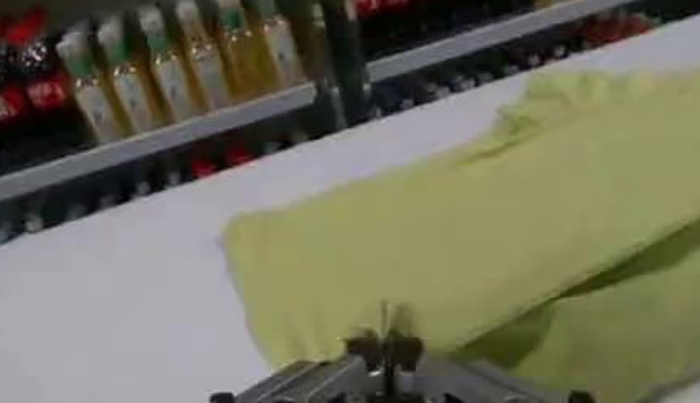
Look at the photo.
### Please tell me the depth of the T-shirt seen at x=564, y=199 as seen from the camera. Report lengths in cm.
about 37.8 cm

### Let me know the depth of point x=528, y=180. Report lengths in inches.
about 16.3 in

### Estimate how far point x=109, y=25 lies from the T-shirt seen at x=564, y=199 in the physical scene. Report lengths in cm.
about 93.9 cm

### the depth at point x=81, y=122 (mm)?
about 1028 mm

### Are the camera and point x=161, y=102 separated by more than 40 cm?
yes

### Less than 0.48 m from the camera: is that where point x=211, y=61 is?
no

